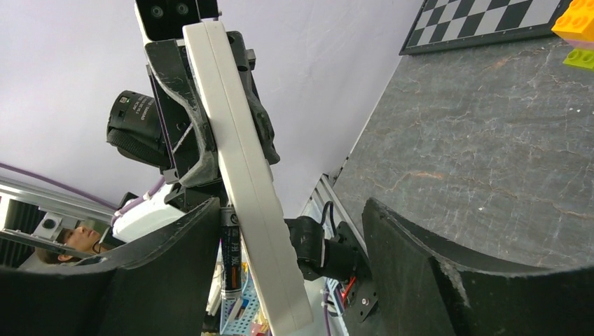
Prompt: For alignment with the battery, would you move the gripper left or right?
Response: left

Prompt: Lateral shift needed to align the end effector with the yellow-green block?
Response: right by 28.0 cm

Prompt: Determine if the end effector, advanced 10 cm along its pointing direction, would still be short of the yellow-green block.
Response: yes

